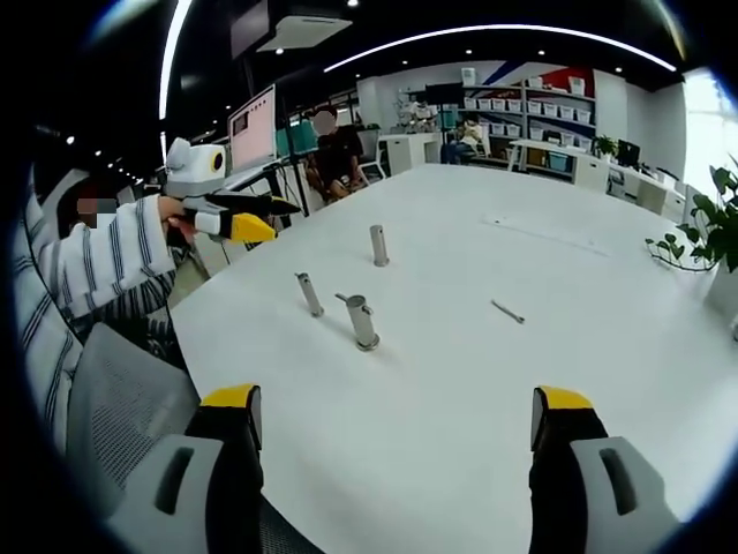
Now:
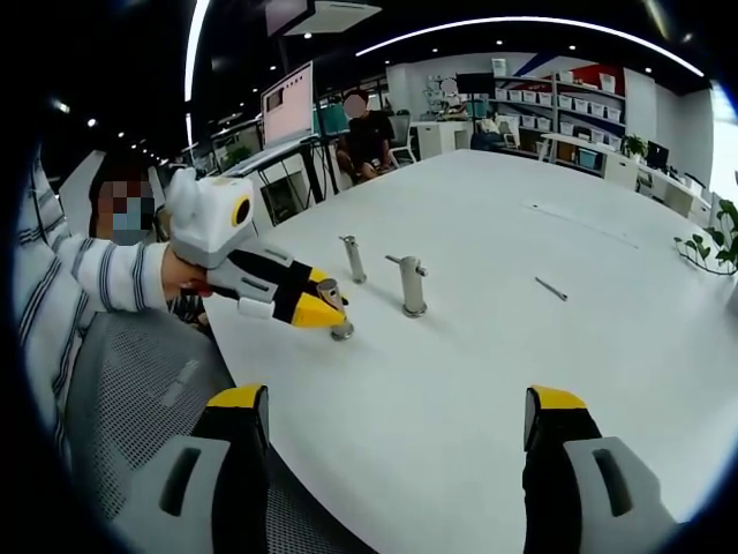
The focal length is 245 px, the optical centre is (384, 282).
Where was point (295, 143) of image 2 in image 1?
[259, 170]
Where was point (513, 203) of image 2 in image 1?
[474, 221]
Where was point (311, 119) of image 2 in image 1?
[274, 144]
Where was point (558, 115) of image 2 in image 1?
[528, 121]
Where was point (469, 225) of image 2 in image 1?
[427, 249]
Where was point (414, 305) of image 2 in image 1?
[366, 339]
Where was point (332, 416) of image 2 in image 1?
[293, 447]
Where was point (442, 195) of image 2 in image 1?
[402, 217]
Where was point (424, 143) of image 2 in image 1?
[394, 157]
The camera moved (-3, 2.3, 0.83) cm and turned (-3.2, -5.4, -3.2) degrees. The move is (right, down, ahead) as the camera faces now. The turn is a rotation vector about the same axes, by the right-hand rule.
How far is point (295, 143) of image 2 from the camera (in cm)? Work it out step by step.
In image 1: (259, 170)
Lens distortion: too large to triangulate
Depth by eye: about 54.5 cm
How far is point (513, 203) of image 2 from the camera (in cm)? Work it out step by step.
In image 1: (474, 221)
Lens distortion: too large to triangulate
Depth by eye: about 45.6 cm
